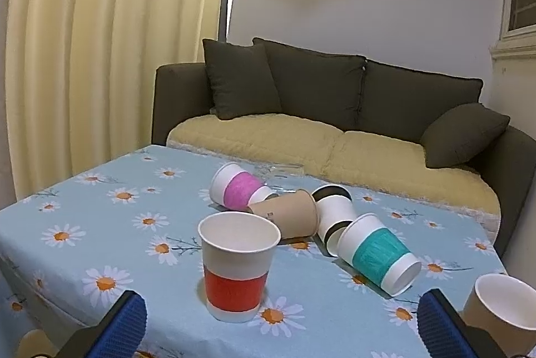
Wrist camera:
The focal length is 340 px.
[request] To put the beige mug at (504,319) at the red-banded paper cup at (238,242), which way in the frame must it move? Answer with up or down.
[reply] Up.
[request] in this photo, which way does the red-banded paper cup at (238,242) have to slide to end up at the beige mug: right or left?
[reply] Right.
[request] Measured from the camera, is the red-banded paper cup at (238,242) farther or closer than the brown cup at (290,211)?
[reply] Closer.
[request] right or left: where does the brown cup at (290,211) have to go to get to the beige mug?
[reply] Right.
